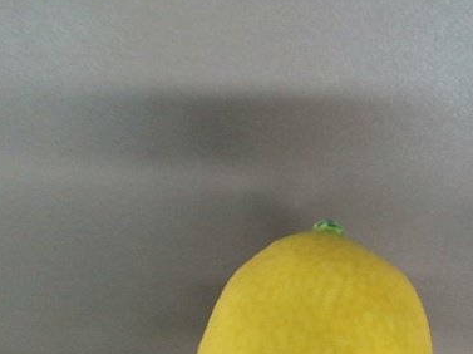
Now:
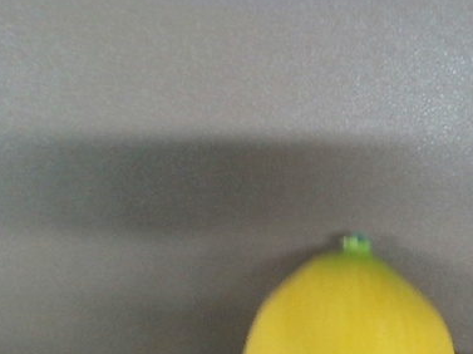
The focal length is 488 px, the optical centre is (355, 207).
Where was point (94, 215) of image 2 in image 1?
[219, 232]
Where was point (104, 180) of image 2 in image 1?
[226, 210]
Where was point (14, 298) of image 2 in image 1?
[167, 285]
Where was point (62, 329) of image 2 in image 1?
[198, 305]
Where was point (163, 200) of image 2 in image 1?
[265, 223]
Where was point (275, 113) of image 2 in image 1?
[339, 168]
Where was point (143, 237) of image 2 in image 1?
[251, 247]
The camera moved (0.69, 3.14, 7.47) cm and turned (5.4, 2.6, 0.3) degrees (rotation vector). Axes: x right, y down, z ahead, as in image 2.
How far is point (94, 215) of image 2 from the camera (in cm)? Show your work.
In image 1: (219, 232)
Lens distortion: small
With the camera's turn undone = (219, 232) rotated by (-5.4, -2.6, -0.3) degrees = (194, 280)
Disparity in x = 194 - 94 = 100 px
Pixels from centre = 194 - 355 = -161 px
Depth = (focal length · move right - pixels from centre · move ahead) / disparity = (488 · 0.69 - (-161) · 7.47) / 100 = (336.72 - (-1202.67)) / 100 = 1539.39 / 100 = 15.4 cm
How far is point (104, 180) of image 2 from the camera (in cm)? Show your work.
In image 1: (226, 210)
Lens distortion: small
With the camera's turn undone = (226, 210) rotated by (-5.4, -2.6, -0.3) degrees = (201, 257)
Disparity in x = 201 - 104 = 97 px
Pixels from centre = 201 - 355 = -154 px
Depth = (focal length · move right - pixels from centre · move ahead) / disparity = (488 · 0.69 - (-154) · 7.47) / 97 = (336.72 - (-1150.38)) / 97 = 1487.1 / 97 = 15.3 cm
